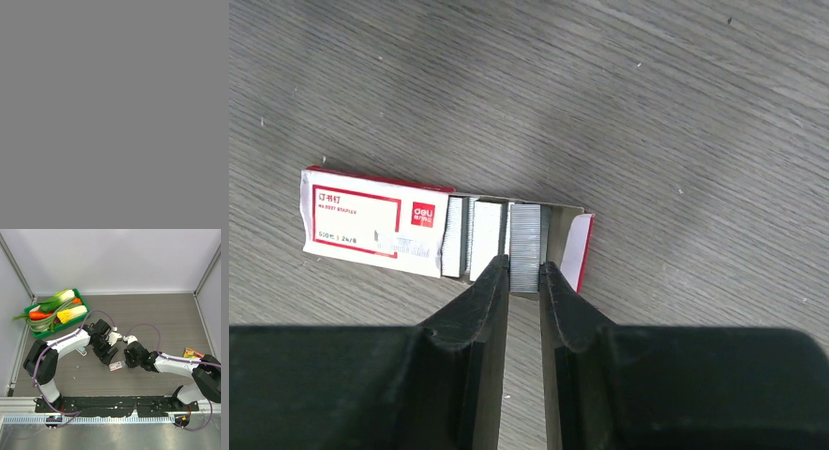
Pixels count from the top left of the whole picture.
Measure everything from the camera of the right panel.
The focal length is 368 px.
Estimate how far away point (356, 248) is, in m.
0.164
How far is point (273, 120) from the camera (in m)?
0.170
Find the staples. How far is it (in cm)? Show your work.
Position in the image: (529, 243)
Endpoints: (524, 294), (526, 204)
Apparent size = sqrt((526 - 524)**2 + (294 - 204)**2) = 90 px
Actual size ~ 3.6 cm
Distance from the camera = focal length * actual size / apparent size = 368 * 3.6 / 90 = 14.7 cm
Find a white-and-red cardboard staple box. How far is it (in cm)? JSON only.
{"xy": [371, 224], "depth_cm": 16.0}
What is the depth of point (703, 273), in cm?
15.6
